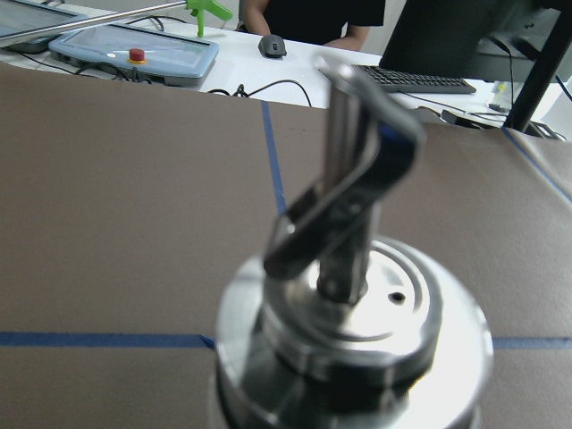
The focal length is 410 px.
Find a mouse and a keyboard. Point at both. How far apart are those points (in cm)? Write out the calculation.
Mouse: at (271, 45), depth ≈ 107.0 cm
Keyboard: at (391, 80), depth ≈ 105.2 cm
Offset in the image plane ≈ 32.3 cm
Depth offset = 107.0 - 105.2 = 1.8 cm
Straight-line distance = √(offset in the image plane² + depth offset²) = √(32.3² + 1.8²) = 32.4 cm
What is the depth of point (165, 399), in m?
0.241
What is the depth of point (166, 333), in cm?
27.5
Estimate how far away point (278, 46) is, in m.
1.069
